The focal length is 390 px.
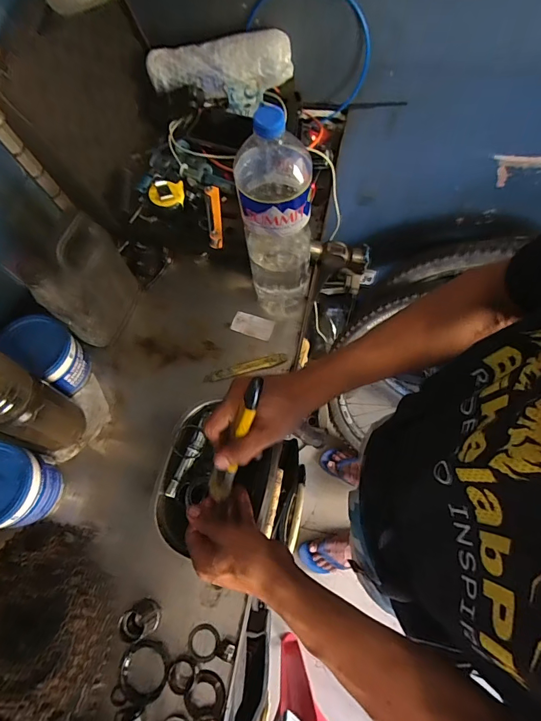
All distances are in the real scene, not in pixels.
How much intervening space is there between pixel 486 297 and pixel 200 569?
0.403 metres

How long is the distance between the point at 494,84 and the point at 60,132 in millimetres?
760

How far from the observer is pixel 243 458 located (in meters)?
0.408

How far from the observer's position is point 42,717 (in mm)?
445

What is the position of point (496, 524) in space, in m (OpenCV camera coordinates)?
(0.154, 0.112, 0.268)

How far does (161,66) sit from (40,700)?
92.1 cm

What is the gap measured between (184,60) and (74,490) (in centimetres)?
72.7

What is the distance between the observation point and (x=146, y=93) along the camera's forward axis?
69.5cm

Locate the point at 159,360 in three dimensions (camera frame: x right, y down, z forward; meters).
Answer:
(-0.179, 0.000, 0.632)

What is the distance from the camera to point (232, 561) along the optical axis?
39.6 cm

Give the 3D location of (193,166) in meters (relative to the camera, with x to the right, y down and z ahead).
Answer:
(-0.134, -0.337, 0.683)

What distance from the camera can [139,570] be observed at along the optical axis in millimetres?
522

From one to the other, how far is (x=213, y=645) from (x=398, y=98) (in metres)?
0.959

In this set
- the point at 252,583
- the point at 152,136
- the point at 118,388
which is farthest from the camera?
the point at 152,136

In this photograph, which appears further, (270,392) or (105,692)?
(105,692)

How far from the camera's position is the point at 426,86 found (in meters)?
0.734

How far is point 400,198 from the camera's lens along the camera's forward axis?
0.991 meters

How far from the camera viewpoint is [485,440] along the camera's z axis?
27.5 cm

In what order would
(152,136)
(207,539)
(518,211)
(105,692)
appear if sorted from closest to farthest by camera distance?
(207,539) → (105,692) → (152,136) → (518,211)

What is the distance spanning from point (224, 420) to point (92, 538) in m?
0.289

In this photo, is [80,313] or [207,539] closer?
[207,539]

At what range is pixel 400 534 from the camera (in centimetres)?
40.0

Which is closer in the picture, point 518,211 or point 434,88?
point 434,88
